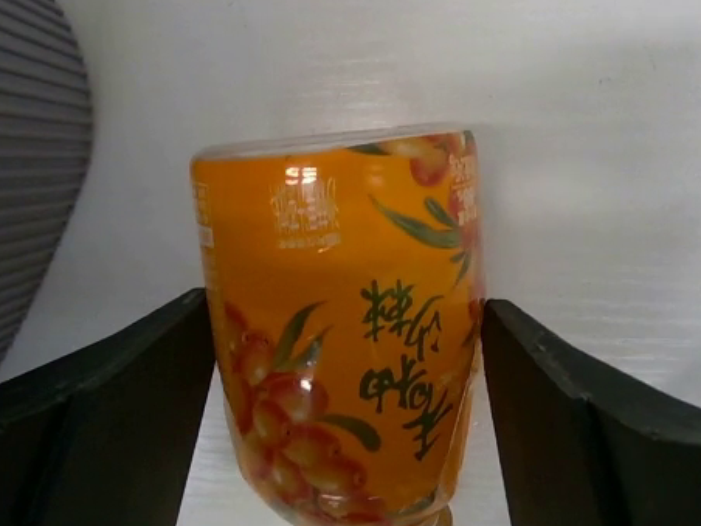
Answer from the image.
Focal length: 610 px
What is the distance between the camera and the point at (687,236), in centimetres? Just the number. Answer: 15.8
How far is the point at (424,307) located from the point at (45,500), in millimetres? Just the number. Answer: 69
